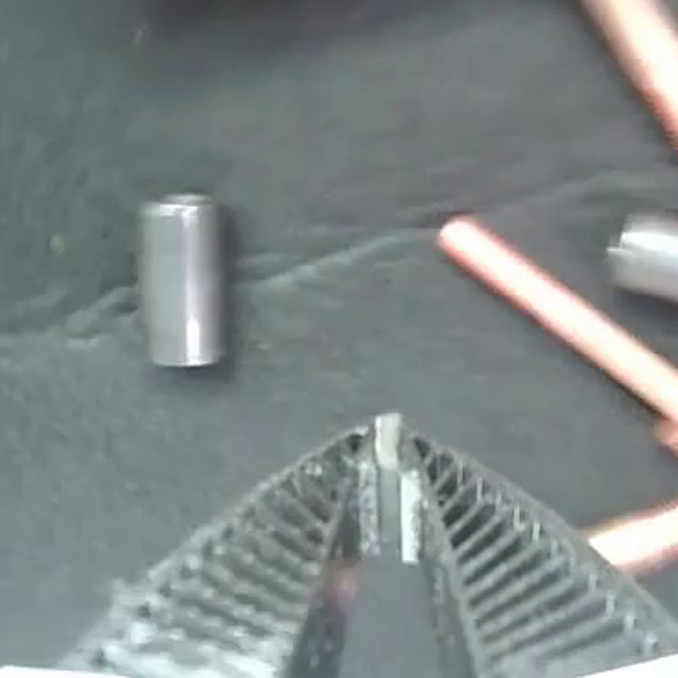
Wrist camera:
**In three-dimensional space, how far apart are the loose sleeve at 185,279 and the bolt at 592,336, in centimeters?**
Straight line: 8.3 cm.

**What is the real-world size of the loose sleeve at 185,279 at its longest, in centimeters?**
I'd put the loose sleeve at 185,279 at 3.6 cm.

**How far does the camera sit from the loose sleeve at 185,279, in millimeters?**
Roughly 169 mm.

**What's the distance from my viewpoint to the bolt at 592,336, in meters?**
About 0.170 m.

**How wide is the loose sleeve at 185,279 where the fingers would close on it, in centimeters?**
Looks like 1.9 cm.

